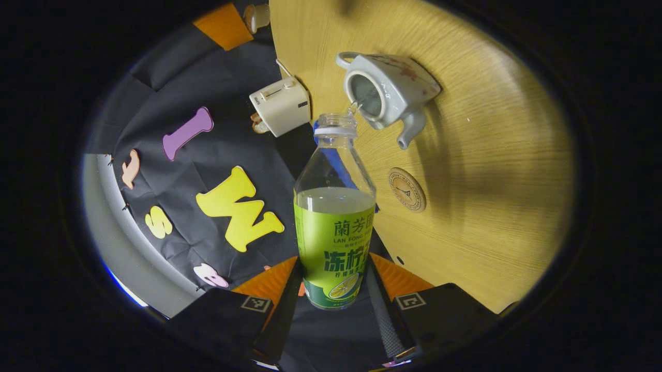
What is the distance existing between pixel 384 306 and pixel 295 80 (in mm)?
505

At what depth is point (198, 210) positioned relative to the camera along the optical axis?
22.53 inches

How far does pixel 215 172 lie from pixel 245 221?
25.9cm

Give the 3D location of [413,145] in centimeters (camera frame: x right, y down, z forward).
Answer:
(10.9, -6.4, 19.0)

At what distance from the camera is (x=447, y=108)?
0.104m

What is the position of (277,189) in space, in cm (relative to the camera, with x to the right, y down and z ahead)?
(-19.2, 0.2, 58.6)

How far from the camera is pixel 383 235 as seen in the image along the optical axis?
598mm

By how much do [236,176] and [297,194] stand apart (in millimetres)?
580

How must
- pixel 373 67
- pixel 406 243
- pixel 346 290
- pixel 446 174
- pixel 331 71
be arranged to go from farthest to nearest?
pixel 406 243 > pixel 331 71 > pixel 446 174 > pixel 346 290 > pixel 373 67

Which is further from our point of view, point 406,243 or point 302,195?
point 406,243

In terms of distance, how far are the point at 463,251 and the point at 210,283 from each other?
114.9 cm

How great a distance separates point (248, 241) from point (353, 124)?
687 mm

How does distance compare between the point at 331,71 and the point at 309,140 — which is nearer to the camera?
the point at 331,71

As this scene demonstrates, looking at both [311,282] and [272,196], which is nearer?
[311,282]

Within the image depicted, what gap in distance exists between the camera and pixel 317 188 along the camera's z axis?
9.4 centimetres

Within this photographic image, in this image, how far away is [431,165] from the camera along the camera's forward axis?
7.10 inches

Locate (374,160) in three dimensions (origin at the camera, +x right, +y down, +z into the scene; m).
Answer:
(0.091, -0.065, 0.325)

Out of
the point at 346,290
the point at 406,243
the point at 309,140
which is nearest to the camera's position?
the point at 346,290

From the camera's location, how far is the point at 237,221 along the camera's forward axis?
59.0cm

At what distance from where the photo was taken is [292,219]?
1.986ft

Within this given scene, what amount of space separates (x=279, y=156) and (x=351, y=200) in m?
0.541

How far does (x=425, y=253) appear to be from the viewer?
1.110ft

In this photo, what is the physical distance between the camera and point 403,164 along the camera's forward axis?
0.778ft
